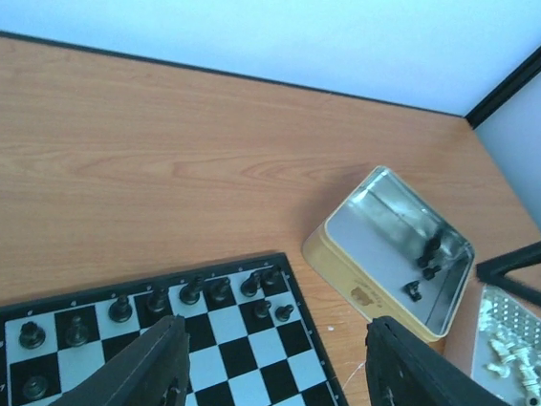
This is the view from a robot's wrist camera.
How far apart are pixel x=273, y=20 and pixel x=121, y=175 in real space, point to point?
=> ~13.6 inches
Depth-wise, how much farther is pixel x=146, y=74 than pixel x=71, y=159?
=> ~4.8 inches
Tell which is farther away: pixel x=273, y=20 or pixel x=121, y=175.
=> pixel x=273, y=20
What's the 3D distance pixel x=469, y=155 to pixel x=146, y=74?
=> ~25.3 inches
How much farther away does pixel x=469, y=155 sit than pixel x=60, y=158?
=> ~14.2 inches
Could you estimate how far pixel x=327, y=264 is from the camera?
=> ~17.2 inches
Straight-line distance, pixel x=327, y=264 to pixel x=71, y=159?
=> ~12.3 inches
